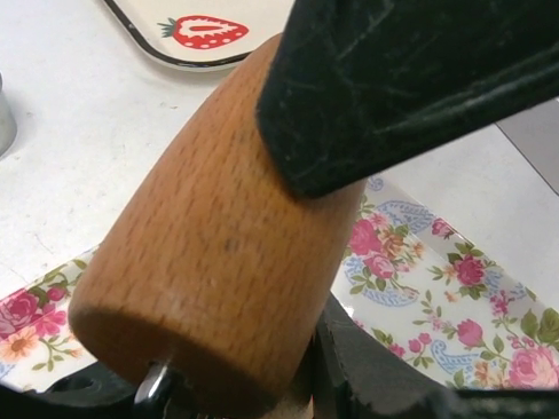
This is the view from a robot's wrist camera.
[request] From where this photo was taken, how far away is the point at column 418, row 319? Use m.
[reply] 0.260m
[request] Okay, the point at column 442, row 293 versus the point at column 65, row 390: which one's closer to the camera?
[reply] the point at column 65, row 390
[request] How far is the point at column 92, row 52 from me, looking through this camera? Use m.
[reply] 0.376m
[request] how far is it the point at column 111, row 47 to the point at column 99, row 218
Use m.
[reply] 0.163m
[request] Report the depth value at the point at column 111, row 47. Use m.
[reply] 0.381m
[request] Is the point at column 99, row 218 nearer than 0.17m to the camera or not? Answer yes or no.
[reply] no
[request] Is the point at column 85, row 381 at less than 0.03m from the camera? Answer yes or no.
[reply] no
